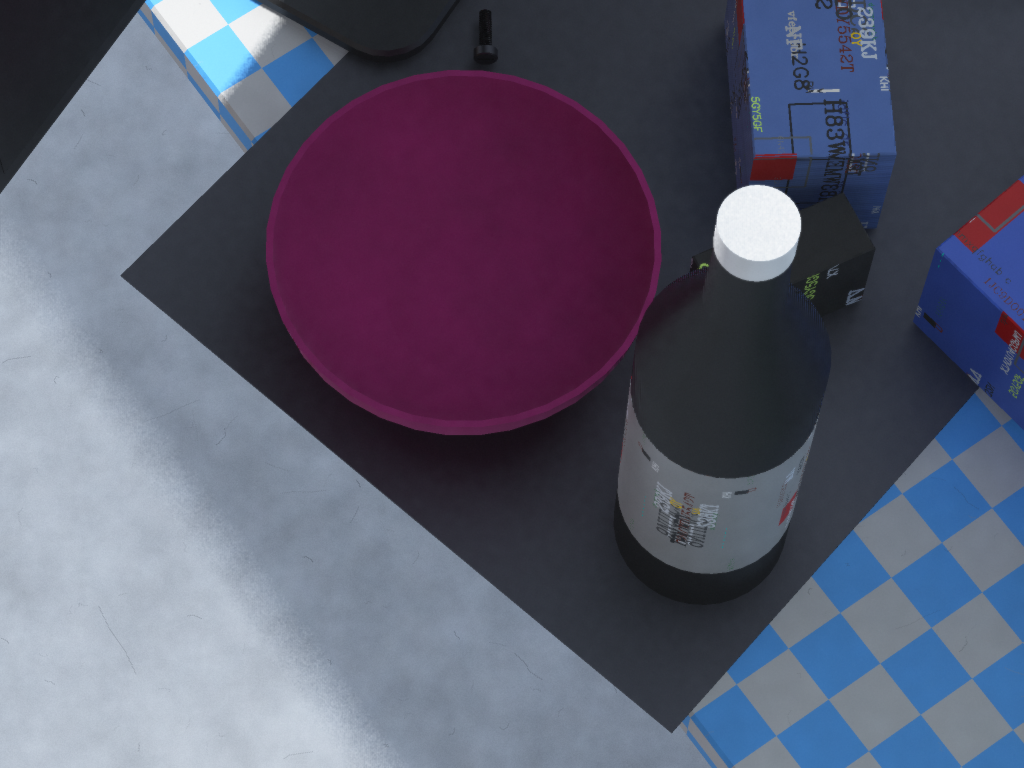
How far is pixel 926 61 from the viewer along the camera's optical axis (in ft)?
5.055

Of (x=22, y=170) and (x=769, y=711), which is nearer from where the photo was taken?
(x=769, y=711)

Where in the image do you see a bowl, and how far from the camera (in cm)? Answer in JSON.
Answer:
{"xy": [463, 251], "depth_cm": 149.4}

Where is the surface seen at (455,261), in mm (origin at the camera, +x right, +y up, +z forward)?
(-26, 55, 1492)

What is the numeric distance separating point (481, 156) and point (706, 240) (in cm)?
10.9

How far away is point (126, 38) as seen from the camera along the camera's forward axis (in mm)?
2342

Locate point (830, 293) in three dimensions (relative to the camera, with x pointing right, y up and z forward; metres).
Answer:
(0.141, 0.040, 1.466)

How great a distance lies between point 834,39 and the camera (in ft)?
4.786

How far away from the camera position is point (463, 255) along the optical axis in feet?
4.898

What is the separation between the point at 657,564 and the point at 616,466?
6.8 cm

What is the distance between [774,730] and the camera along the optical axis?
141.3cm

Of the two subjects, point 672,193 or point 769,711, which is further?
point 672,193

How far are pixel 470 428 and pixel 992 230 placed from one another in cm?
24.1

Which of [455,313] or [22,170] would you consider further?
[22,170]

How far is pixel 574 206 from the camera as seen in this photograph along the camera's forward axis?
58.49 inches

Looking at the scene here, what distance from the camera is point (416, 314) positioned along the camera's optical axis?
1.481 metres

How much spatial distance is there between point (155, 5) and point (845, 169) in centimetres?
33.9

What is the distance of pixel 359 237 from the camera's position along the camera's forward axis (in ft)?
4.878

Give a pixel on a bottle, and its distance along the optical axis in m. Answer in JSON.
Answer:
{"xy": [722, 410], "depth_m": 1.251}
